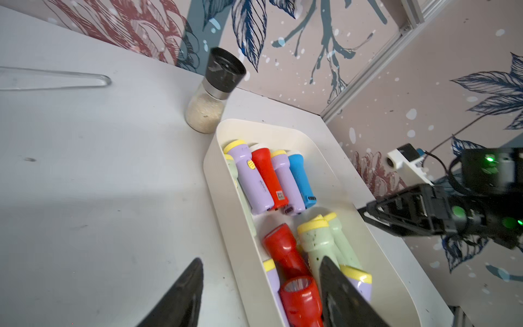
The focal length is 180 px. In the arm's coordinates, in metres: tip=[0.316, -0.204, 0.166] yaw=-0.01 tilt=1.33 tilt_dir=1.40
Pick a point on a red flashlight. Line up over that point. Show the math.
Red flashlight: at (298, 291)
Where the gripper would land: (176, 314)
Error right in the picture: about 0.130 m
Error up in the picture: about 0.025 m
Picture right, in the arm's axes = (cos(yaw), sin(yaw)) = (cos(-0.01), sin(-0.01)) = (1.000, -0.010)
Picture up, in the arm's axes = (-sin(yaw), cos(yaw)) = (0.010, 1.000)
Move = error right * picture right + error up * picture up = 0.130 * (1.000, -0.010) + 0.025 * (0.010, 1.000) = (0.130, 0.024) m
New position = tip + move = (0.316, -0.204) + (0.130, 0.024) = (0.446, -0.180) m
Length of the move = sqrt(0.130^2 + 0.024^2) = 0.132 m
Already lined up (within 0.02 m)? 0.132 >= 0.02, so no
